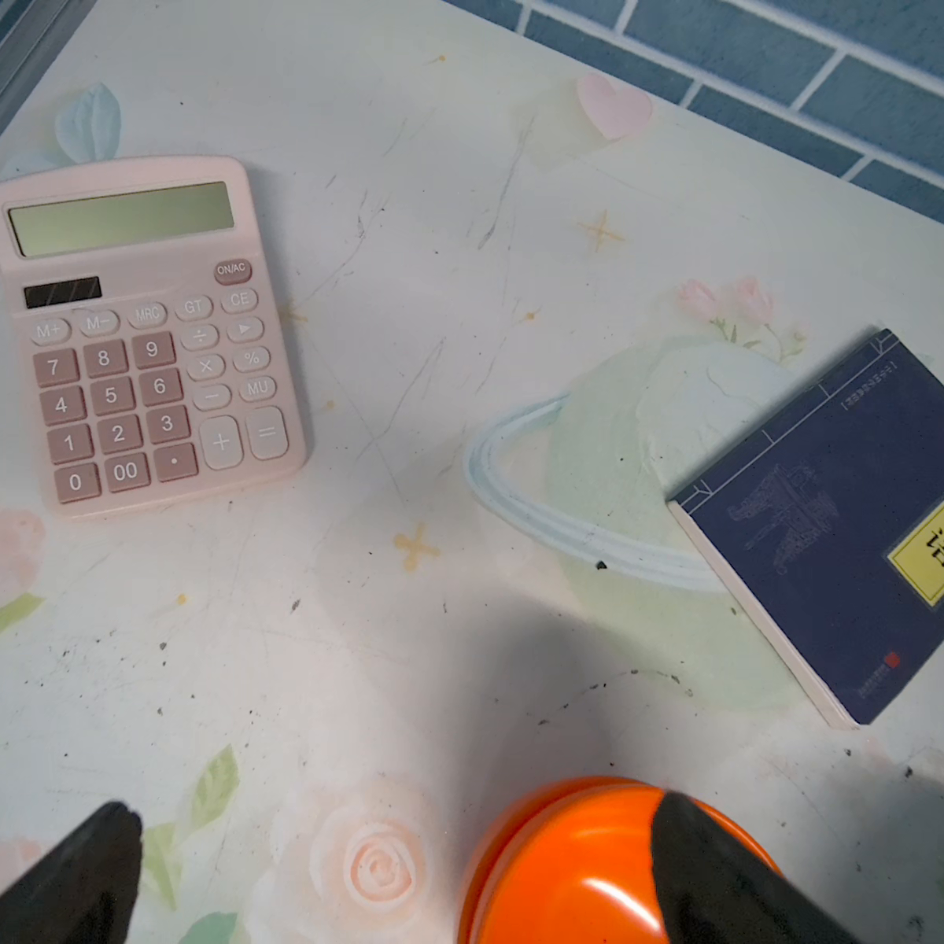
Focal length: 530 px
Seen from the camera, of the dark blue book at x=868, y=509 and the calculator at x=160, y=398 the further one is the dark blue book.
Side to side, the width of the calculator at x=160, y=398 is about 116 millimeters.
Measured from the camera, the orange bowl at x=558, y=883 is 214 millimeters away.
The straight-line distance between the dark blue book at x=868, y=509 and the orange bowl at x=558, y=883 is 241 millimeters.
